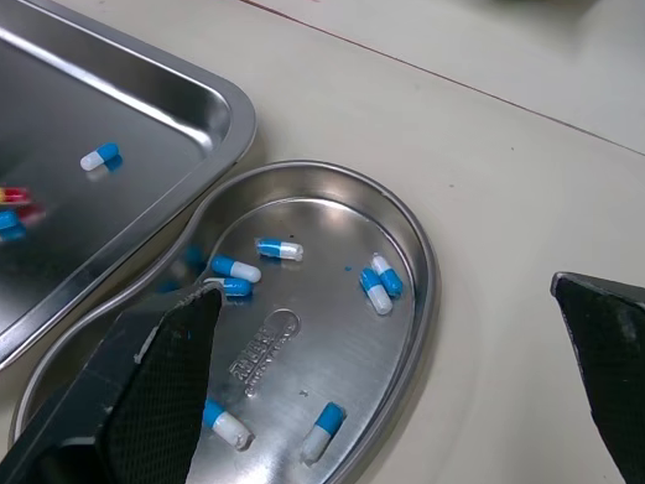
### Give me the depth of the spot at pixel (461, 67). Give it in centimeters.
About 30.6 centimeters

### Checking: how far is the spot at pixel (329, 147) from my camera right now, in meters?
About 0.258 meters

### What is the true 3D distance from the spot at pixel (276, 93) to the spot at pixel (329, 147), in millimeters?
About 56 millimeters

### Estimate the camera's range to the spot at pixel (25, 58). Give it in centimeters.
About 31.7 centimeters

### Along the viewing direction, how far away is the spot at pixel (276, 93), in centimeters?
About 28.8 centimeters

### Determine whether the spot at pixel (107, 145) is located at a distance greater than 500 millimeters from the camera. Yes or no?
No

